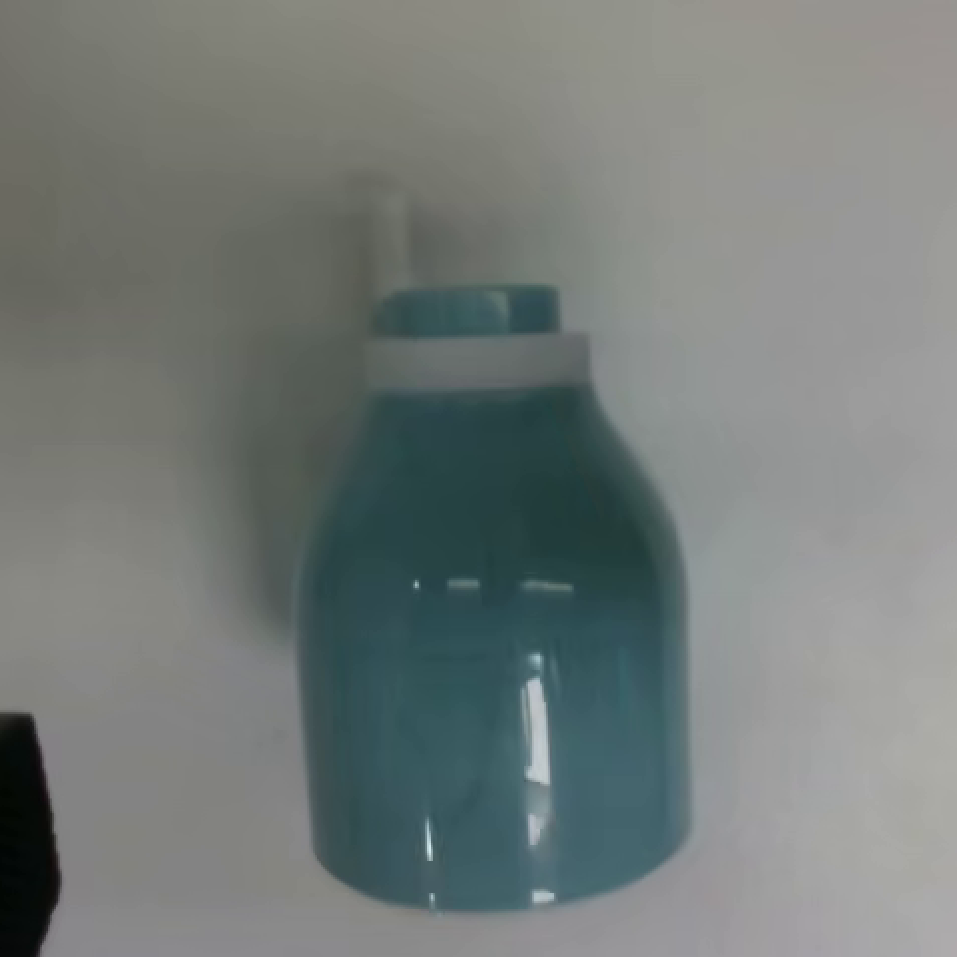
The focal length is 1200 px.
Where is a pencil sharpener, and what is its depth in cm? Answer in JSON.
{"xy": [489, 638], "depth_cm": 16.3}
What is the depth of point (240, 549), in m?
0.250
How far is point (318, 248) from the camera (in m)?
0.242
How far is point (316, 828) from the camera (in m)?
0.183
